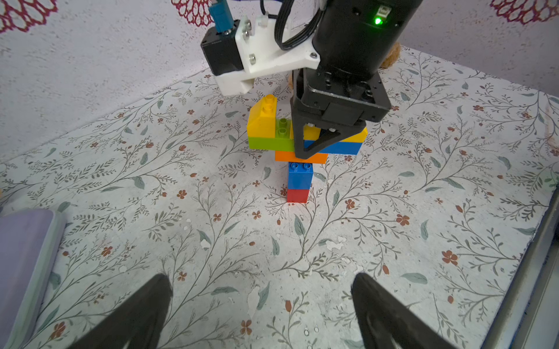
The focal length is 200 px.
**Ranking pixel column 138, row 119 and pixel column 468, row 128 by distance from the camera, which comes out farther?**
Pixel column 138, row 119.

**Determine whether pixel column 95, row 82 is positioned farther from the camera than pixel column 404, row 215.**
Yes.

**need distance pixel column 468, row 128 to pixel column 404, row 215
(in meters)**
0.239 m.

